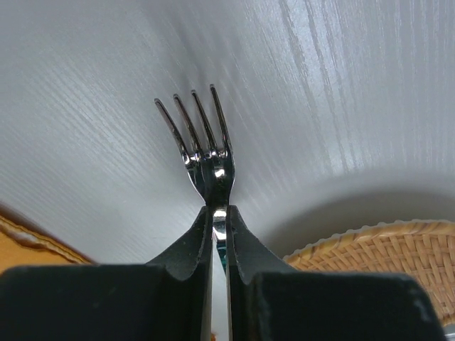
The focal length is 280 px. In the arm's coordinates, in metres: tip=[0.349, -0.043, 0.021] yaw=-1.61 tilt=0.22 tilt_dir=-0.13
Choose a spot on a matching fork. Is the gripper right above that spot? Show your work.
Matching fork: at (210, 168)
Where the gripper would land: (220, 201)
Error right in the picture ≈ -0.005 m
Error up in the picture ≈ 0.029 m
Picture right, in the arm's axes = (cos(yaw), sin(yaw)) = (cos(-1.61), sin(-1.61)) = (-0.039, -0.999)
Picture up, in the arm's axes = (-sin(yaw), cos(yaw)) = (0.999, -0.039)
Move = error right × picture right + error up × picture up = -0.005 × (-0.039, -0.999) + 0.029 × (0.999, -0.039) = (0.029, 0.004) m
Goal = tip + move = (0.349, -0.043) + (0.029, 0.004) = (0.378, -0.039) m
Length of the move = √(0.029² + 0.004²) = 0.029 m
Lined up (within 0.02 m)? 0.029 ≥ 0.02, so no
